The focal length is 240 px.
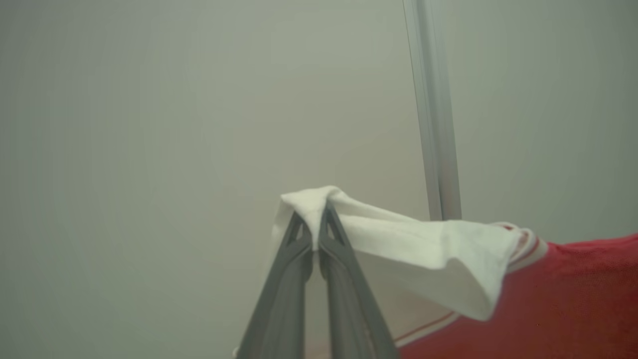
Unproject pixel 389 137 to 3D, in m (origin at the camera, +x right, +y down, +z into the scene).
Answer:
(0.134, -0.099, 0.465)

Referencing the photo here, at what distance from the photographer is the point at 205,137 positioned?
1.278 feet

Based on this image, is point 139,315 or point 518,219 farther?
point 518,219

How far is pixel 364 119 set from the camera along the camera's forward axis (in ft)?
1.467

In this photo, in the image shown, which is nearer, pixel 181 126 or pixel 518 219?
pixel 181 126

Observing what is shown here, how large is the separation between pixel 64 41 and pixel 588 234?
3.843 ft

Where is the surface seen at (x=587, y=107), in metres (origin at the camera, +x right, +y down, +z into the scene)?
(0.678, -0.205, 0.577)

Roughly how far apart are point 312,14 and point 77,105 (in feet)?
1.266

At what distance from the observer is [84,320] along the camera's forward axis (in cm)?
36.9

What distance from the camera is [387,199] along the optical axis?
0.482 meters

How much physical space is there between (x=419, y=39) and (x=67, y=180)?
63.2 centimetres

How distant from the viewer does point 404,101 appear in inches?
18.10

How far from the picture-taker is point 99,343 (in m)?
0.375

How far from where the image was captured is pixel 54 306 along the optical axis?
1.171 ft

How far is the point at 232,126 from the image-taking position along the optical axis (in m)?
0.396

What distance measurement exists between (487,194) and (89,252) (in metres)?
0.755

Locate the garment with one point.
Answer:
(573, 288)
